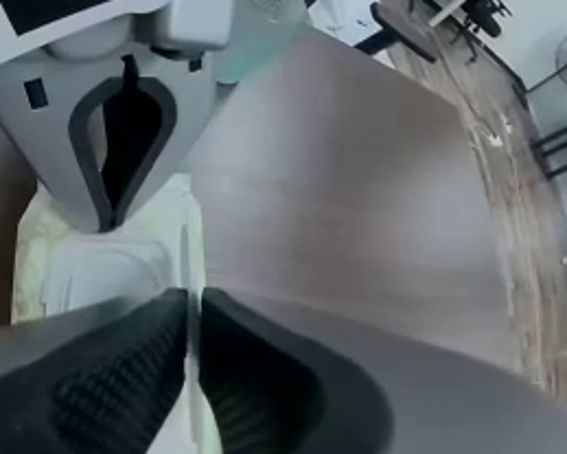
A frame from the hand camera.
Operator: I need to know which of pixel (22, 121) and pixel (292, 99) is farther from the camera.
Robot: pixel (292, 99)
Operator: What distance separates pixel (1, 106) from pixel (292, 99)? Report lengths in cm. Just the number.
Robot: 30.9
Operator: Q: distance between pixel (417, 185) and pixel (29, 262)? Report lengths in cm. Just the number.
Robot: 44.1
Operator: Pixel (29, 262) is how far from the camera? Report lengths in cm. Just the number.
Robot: 14.2
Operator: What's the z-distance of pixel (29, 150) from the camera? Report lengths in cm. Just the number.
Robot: 10.3
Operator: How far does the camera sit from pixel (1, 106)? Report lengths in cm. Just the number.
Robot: 8.6
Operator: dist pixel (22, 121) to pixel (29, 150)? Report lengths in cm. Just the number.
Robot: 1.3
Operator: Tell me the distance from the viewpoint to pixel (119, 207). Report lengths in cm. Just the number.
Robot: 15.6
